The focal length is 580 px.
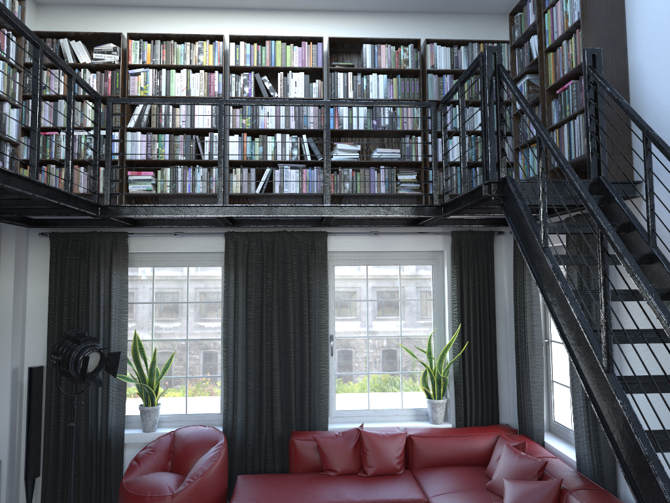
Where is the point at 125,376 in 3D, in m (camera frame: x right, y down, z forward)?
(-1.79, 1.27, 4.96)

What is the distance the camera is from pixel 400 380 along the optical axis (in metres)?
5.50

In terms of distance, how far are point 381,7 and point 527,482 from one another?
13.9 ft

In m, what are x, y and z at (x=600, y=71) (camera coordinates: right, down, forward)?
(1.63, -0.96, 3.55)

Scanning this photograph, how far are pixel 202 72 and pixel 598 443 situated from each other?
429 centimetres

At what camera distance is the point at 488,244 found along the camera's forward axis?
5414 millimetres

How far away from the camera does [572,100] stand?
383 centimetres

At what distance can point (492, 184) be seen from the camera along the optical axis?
3444mm

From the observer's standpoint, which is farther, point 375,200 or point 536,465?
point 375,200

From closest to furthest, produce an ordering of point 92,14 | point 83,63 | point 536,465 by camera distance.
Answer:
1. point 536,465
2. point 83,63
3. point 92,14

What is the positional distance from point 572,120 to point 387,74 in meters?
2.09

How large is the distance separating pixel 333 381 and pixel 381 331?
651 millimetres

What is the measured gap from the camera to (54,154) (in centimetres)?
505

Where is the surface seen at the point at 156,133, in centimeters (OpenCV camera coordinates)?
(-163, -86, 531)

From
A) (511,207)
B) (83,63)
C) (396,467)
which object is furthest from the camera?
(83,63)

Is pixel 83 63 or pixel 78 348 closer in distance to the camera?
pixel 78 348

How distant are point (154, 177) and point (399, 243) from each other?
91.3 inches

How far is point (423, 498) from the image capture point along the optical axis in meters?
4.25

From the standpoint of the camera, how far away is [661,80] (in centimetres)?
330

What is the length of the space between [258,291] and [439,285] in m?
1.73

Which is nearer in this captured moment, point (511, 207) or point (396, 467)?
point (511, 207)

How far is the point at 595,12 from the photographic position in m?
3.65

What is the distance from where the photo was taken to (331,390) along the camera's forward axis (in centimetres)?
542
